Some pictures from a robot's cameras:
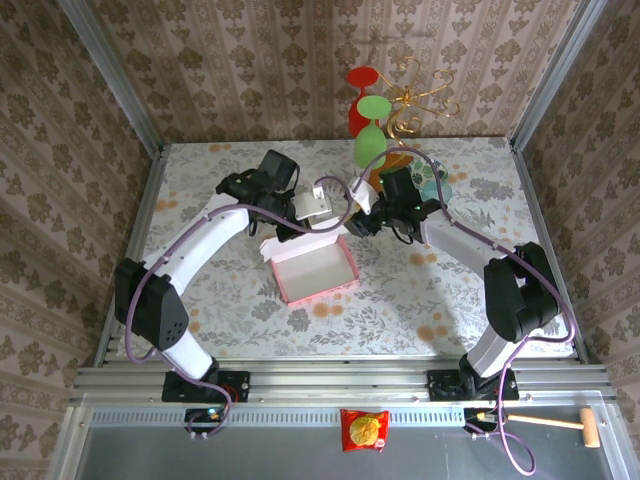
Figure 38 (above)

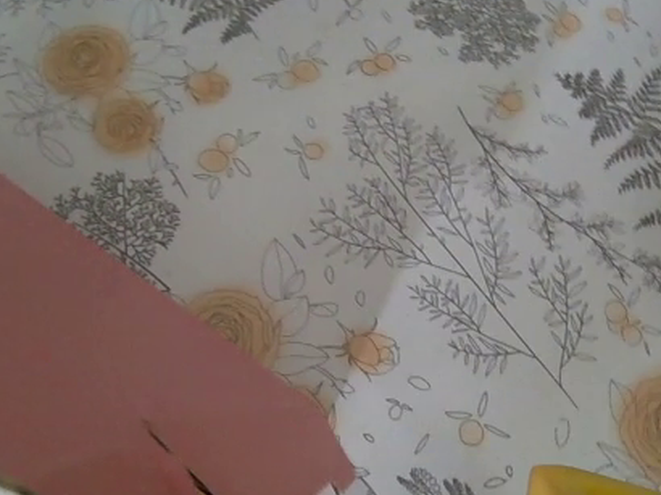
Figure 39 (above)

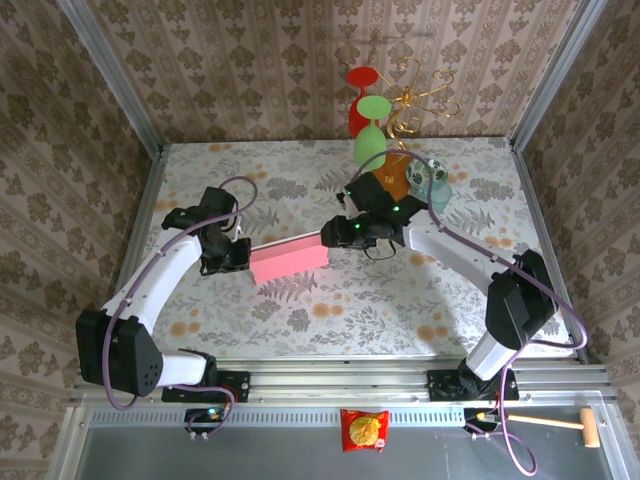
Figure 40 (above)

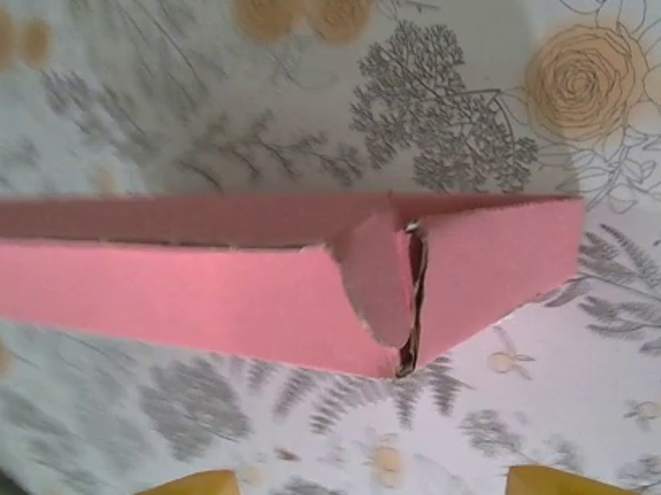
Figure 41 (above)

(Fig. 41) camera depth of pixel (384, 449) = 263 mm
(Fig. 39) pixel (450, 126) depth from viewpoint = 280 mm
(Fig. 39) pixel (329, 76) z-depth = 290 mm
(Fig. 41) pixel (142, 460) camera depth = 349 mm
